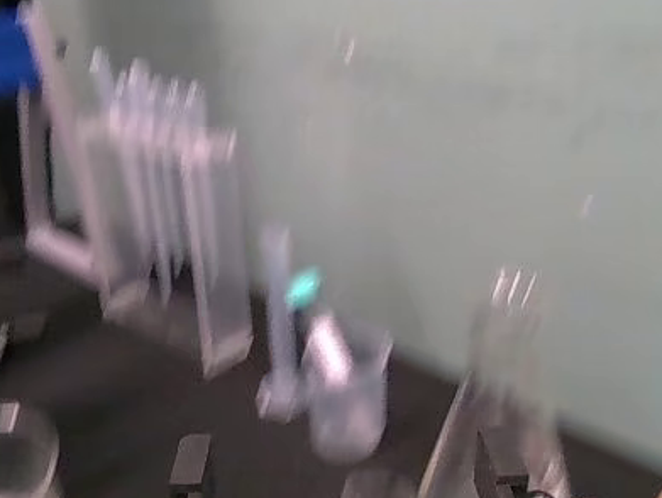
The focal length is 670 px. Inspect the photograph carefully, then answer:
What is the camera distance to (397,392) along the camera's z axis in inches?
18.13

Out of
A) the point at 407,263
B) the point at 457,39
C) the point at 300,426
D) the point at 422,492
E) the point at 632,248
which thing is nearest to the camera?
the point at 422,492

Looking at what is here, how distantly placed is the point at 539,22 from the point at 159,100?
0.394 metres

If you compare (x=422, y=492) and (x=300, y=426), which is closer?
(x=422, y=492)

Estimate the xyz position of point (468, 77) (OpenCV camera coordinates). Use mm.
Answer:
(157, -198, 765)

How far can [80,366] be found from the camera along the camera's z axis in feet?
1.632

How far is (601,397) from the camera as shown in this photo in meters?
0.789

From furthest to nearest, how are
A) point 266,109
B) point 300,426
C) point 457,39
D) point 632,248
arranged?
point 266,109
point 457,39
point 632,248
point 300,426

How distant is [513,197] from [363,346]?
1.317ft

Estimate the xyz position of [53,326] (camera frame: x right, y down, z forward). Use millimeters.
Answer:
(-232, 64, 550)

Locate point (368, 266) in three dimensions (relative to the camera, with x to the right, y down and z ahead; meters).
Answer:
(0.055, 0.026, 1.004)

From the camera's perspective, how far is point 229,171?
0.519 metres

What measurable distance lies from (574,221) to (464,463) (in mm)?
430

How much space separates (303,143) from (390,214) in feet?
0.608

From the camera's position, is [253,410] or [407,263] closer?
[253,410]

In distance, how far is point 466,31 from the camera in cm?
74.3

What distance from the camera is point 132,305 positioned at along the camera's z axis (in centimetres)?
57.3

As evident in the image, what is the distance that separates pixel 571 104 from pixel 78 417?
549 mm

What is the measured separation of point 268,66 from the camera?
1.011 meters

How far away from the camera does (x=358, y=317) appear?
3.483 ft

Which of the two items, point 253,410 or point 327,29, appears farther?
point 327,29

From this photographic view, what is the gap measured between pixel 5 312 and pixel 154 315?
13.7 cm

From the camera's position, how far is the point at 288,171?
1.065 meters
